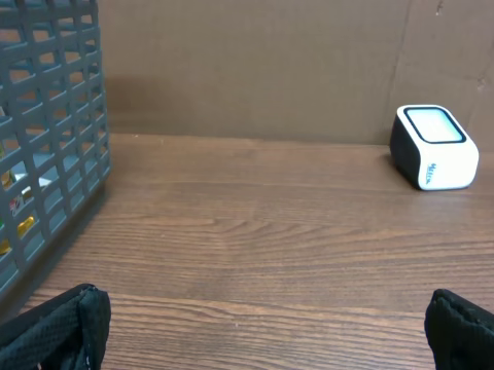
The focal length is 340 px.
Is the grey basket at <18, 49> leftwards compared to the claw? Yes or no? Yes
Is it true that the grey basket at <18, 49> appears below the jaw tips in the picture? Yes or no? No
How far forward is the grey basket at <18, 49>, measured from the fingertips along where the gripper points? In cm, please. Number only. 18.2
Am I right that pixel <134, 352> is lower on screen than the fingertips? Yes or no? Yes
